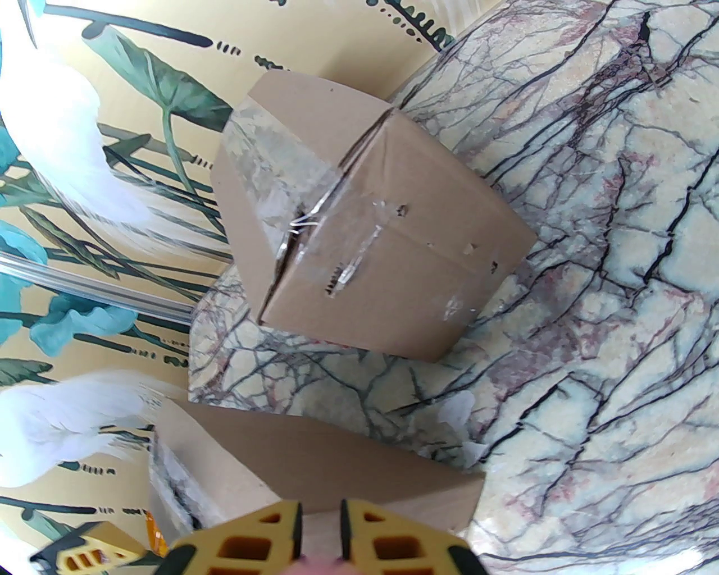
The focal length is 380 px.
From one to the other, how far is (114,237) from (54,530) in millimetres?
609

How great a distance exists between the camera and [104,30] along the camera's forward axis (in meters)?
0.306

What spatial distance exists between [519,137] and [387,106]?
18.9 cm

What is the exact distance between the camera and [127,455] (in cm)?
64.6

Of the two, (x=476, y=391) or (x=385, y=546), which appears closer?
(x=385, y=546)

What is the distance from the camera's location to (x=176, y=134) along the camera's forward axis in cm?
47.4

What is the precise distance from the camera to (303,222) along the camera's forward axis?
0.175 meters

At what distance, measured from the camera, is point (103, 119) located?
42.0 centimetres

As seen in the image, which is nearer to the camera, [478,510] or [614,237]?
[614,237]

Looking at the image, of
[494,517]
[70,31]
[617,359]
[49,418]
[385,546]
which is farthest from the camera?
[49,418]

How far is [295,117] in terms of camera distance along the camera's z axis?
220mm

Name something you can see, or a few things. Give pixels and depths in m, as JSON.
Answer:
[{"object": "box", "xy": [365, 241], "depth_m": 0.189}]

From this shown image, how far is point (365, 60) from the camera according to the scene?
0.408 meters

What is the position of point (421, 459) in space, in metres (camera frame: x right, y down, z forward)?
(0.076, 0.132, 0.267)

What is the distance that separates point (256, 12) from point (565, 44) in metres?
0.334

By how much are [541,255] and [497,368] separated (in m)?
0.088

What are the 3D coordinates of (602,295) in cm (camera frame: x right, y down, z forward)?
(18.2, 0.3, 19.3)

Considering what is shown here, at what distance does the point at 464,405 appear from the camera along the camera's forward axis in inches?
10.25
